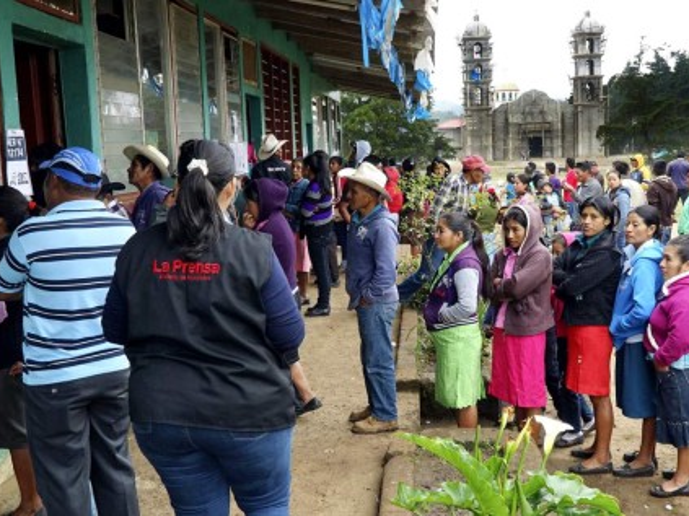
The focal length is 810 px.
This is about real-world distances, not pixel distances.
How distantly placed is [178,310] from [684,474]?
3.14m

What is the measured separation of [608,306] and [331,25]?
293 inches

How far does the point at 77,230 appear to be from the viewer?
117 inches

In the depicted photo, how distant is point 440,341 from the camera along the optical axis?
4.49 m

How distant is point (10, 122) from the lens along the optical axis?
15.0 feet

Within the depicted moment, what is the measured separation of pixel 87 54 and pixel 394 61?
3582 mm

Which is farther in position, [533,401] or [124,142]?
[124,142]

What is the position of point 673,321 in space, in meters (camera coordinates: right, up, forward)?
(1.65, -0.32, 3.99)

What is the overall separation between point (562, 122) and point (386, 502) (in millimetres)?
65912

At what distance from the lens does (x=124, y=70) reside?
6.37 metres

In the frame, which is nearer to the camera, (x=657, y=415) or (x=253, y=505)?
(x=253, y=505)

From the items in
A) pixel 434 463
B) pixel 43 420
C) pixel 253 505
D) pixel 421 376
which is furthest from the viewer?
pixel 421 376

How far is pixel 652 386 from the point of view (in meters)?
4.36

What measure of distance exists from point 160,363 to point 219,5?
7326mm

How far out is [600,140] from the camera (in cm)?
6036

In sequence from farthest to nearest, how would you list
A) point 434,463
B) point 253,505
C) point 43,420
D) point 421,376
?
point 421,376 > point 434,463 > point 43,420 > point 253,505

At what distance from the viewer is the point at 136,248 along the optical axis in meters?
2.46

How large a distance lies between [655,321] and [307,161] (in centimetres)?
418

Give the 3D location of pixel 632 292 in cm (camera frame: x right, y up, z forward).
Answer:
(154, -18, 425)

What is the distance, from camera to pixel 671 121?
160 ft

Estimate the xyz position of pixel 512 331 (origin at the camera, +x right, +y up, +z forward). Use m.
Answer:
(0.96, -0.42, 4.60)

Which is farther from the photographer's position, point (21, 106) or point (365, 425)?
point (21, 106)

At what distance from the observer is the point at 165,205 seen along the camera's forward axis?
4.53 metres
